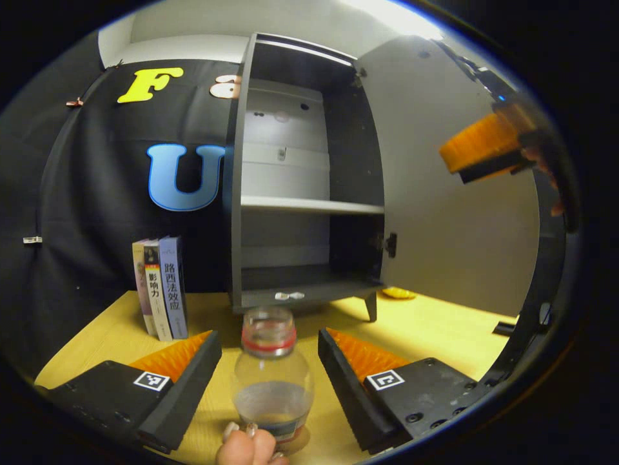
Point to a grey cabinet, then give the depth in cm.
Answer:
(302, 187), 67.7 cm

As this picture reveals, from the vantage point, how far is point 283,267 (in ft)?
2.085

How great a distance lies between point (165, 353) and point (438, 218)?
1.482 ft

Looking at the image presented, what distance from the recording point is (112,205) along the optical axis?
49.9cm

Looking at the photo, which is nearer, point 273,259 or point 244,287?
point 244,287

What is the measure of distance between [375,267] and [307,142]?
53.0 cm

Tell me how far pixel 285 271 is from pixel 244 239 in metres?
0.164

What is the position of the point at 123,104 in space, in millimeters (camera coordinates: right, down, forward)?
(-766, -672, 445)

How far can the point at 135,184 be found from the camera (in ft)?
1.779

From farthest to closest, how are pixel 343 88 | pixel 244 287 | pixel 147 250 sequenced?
1. pixel 343 88
2. pixel 244 287
3. pixel 147 250

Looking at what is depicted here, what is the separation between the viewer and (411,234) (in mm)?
415

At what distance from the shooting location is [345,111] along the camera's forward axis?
0.593 m

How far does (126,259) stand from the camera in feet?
1.793

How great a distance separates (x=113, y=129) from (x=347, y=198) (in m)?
0.991

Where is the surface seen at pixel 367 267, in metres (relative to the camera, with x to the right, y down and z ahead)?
(0.160, 0.104, 0.541)

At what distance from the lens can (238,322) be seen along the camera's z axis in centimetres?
48.7

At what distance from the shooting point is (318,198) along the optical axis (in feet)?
2.332

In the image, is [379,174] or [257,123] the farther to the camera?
[257,123]
